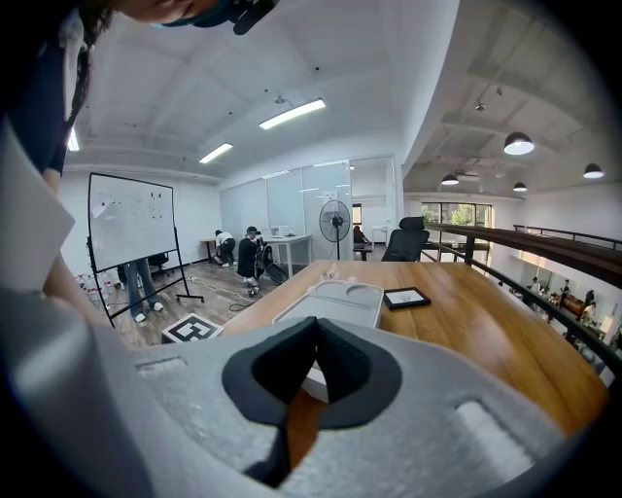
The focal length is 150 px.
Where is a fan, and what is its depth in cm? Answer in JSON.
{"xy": [333, 215], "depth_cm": 280.2}
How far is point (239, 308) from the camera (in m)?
1.780
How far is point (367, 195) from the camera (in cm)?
368.3
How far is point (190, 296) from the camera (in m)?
1.860
